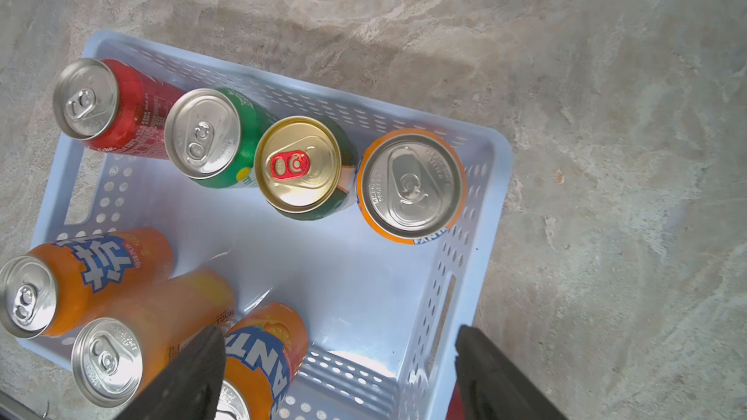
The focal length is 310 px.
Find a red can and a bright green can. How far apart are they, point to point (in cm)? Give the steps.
Red can: at (113, 104), depth ≈ 21.4 cm
Bright green can: at (217, 124), depth ≈ 19.9 cm
Gap across the image ≈ 7.9 cm
Depth gap = 21.4 - 19.9 = 1.5 cm
Distance = √(gap across the image² + depth gap²) = √(7.9² + 1.5²) = 8.0 cm
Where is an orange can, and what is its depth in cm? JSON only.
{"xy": [56, 288], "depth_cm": 21.4}
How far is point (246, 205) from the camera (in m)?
0.31
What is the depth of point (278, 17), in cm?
32.0
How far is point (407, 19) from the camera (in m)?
0.29
